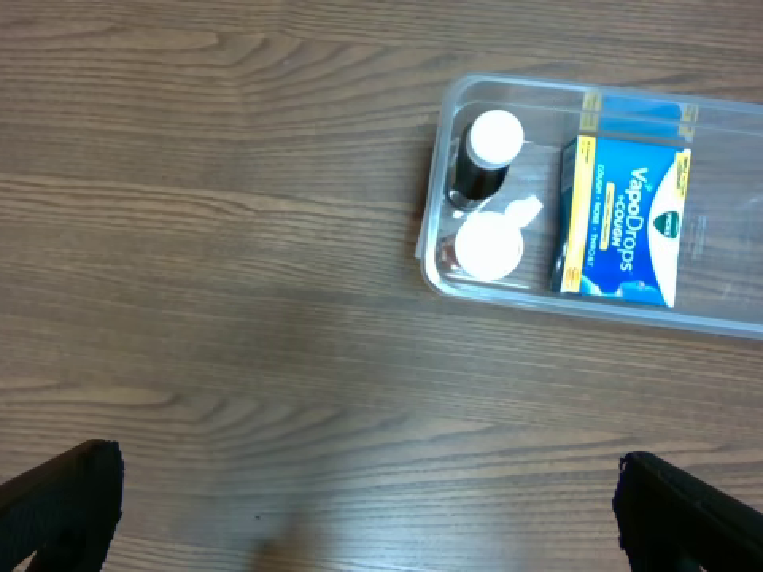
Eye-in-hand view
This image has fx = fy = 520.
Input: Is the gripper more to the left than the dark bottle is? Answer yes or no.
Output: yes
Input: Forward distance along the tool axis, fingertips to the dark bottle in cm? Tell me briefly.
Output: 22.2 cm forward.
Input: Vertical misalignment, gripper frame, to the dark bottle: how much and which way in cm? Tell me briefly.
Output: A correction of 2.3 cm up.
